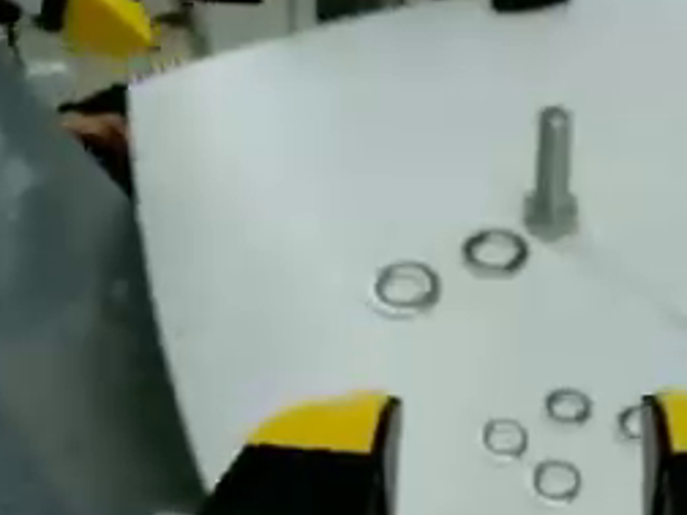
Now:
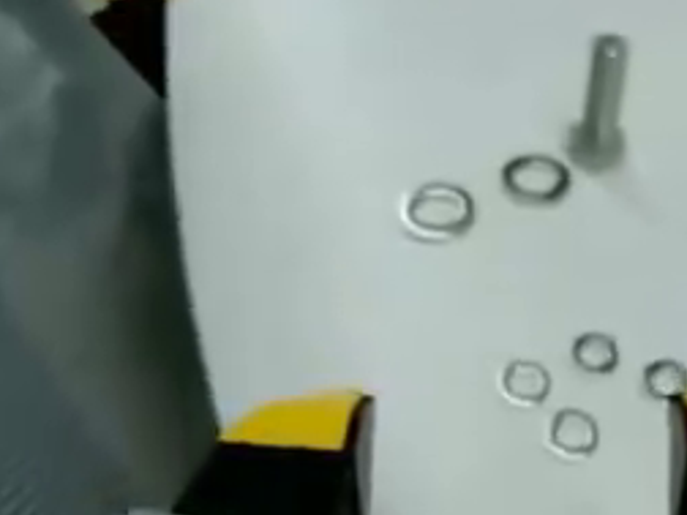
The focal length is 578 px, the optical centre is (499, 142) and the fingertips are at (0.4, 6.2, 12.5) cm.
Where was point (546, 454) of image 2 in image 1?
[529, 502]
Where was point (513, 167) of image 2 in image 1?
[473, 243]
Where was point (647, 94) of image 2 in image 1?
[594, 162]
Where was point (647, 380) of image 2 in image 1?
[620, 425]
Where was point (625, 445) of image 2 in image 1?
[603, 488]
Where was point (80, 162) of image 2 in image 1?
[53, 262]
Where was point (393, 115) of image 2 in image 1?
[354, 203]
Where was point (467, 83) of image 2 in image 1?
[422, 168]
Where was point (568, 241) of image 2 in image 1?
[530, 305]
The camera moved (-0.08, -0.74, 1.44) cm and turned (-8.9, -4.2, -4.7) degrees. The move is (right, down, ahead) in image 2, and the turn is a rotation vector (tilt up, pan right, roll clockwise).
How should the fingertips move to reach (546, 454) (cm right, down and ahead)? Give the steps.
In image 1: (529, 502)
Lens distortion: too large to triangulate
Depth by eye ≈ 17.4 cm
Right of the camera ≈ 1.6 cm
Down from the camera ≈ 10.5 cm
From the fingertips = (right, down, depth) − fingertips = (1.6, 10.5, 17.4) − (0.4, 6.2, 12.5) = (1.2, 4.3, 4.9) cm
Between the fingers? no
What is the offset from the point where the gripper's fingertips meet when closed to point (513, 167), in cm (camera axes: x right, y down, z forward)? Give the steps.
In image 1: (473, 243)
Lens distortion: small
Corrected for the turn = (473, 243) rotated by (8.9, 4.2, 4.7) degrees = (511, 152)
Disparity in y = 152 − 167 = -15 px
Pixels from centre = 152 − 142 = 10 px
Depth = (focal length × move down − pixels from centre × move ahead) ÷ disparity = (578 × (-0.74) − 10 × 1.44) ÷ (-15) = (-427.72 − 14.4) ÷ (-15) = -442.12 ÷ (-15) = 29.5 cm
Right of the camera = (x − centre x) × depth ÷ focal length = (513 − 499) × 29.5 ÷ 578 = 0.7 cm
Down from the camera = (y − centre y) × depth ÷ focal length = (167 − 142) × 29.5 ÷ 578 = 1.3 cm
From the fingertips = (right, down, depth) − fingertips = (0.7, 1.3, 29.5) − (0.4, 6.2, 12.5) = (0.3, -4.9, 17.0) cm
Between the fingers? no
